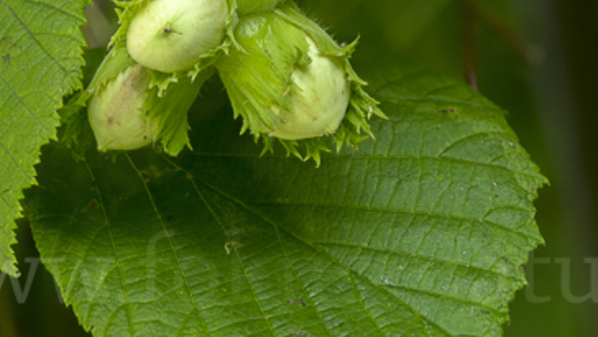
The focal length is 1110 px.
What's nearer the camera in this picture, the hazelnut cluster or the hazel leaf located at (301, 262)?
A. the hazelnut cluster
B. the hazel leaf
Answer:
A
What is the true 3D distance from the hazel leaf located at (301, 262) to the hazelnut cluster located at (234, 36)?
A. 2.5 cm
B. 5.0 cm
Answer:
B
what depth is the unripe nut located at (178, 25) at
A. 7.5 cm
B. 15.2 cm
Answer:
B
